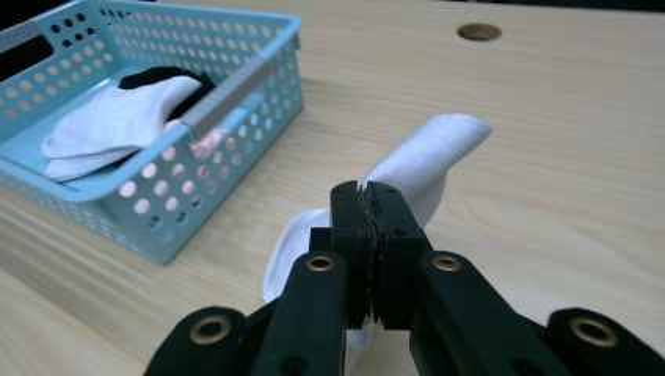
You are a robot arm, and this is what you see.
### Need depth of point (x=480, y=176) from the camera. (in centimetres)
25.3

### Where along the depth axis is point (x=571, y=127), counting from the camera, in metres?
0.276

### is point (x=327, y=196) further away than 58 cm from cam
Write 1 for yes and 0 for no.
0

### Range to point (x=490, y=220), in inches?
8.9

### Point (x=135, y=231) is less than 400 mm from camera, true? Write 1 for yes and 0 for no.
1

